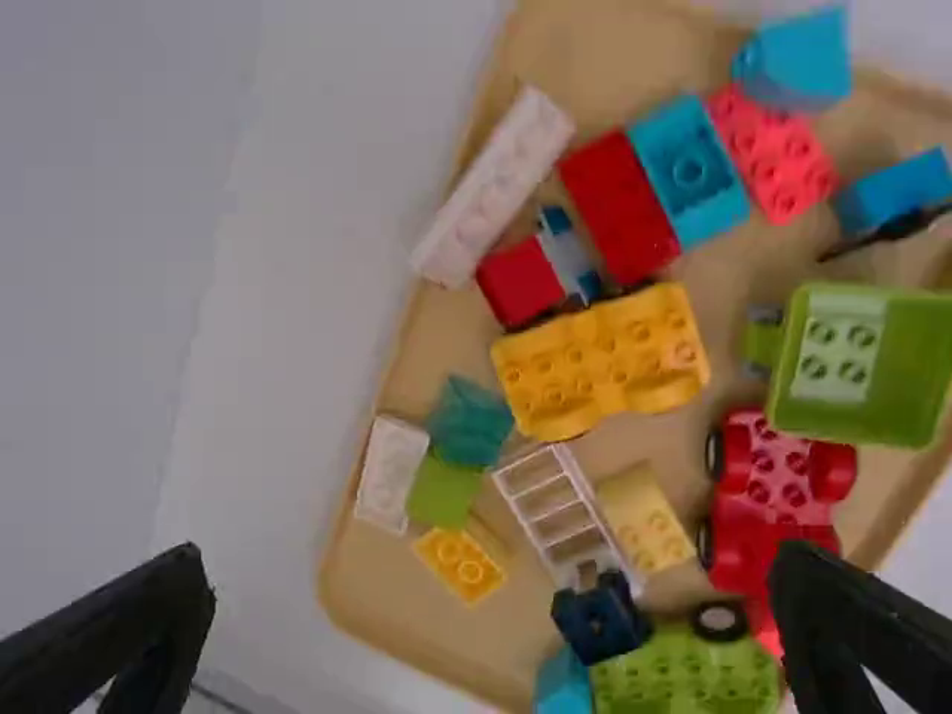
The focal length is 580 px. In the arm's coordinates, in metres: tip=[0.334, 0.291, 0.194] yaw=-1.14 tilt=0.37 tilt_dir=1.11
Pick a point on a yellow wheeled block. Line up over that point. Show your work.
Yellow wheeled block: pixel (603, 362)
Where the gripper would land: (584, 368)
Gap right in the picture ~ 0.008 m
Gap up in the picture ~ 0.004 m
Picture right, in the arm's axes = (cos(yaw), sin(yaw)) = (cos(-1.14), sin(-1.14)) = (0.418, -0.909)
Picture up, in the arm's axes = (-sin(yaw), cos(yaw)) = (0.909, 0.418)
Move = gap right * picture right + gap up * picture up = 0.008 * (0.418, -0.909) + 0.004 * (0.909, 0.418) = (0.007, -0.006) m
Target = tip + move = (0.334, 0.291) + (0.007, -0.006) = (0.341, 0.285) m
Distance to move = sqrt(0.007**2 + (-0.006)**2) = 0.009 m
Lined up to begin with (within 0.02 m)? 0.009 < 0.02, so yes
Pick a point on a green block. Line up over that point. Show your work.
Green block: pixel (444, 493)
Where the gripper would land: (584, 368)
Gap right in the picture ~ -0.073 m
Gap up in the picture ~ -0.071 m
Picture right, in the arm's axes = (cos(yaw), sin(yaw)) = (cos(-1.14), sin(-1.14)) = (0.418, -0.909)
Picture up, in the arm's axes = (-sin(yaw), cos(yaw)) = (0.909, 0.418)
Move = gap right * picture right + gap up * picture up = -0.073 * (0.418, -0.909) + (-0.071) * (0.909, 0.418) = (-0.095, 0.037) m
Target = tip + move = (0.334, 0.291) + (-0.095, 0.037) = (0.239, 0.328) m
Distance to move = sqrt((-0.095)**2 + 0.037**2) = 0.102 m
Lined up to begin with (within 0.02 m)? 0.102 >= 0.02, so no
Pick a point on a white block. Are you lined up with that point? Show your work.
White block: pixel (494, 185)
Where the gripper would land: (584, 368)
Gap right in the picture ~ -0.044 m
Gap up in the picture ~ 0.086 m
Picture right, in the arm's axes = (cos(yaw), sin(yaw)) = (cos(-1.14), sin(-1.14)) = (0.418, -0.909)
Picture up, in the arm's axes = (-sin(yaw), cos(yaw)) = (0.909, 0.418)
Move = gap right * picture right + gap up * picture up = -0.044 * (0.418, -0.909) + 0.086 * (0.909, 0.418) = (0.060, 0.076) m
Target = tip + move = (0.334, 0.291) + (0.060, 0.076) = (0.394, 0.367) m
Distance to move = sqrt(0.060**2 + 0.076**2) = 0.097 m
Lined up (within 0.02 m)? 0.097 >= 0.02, so no
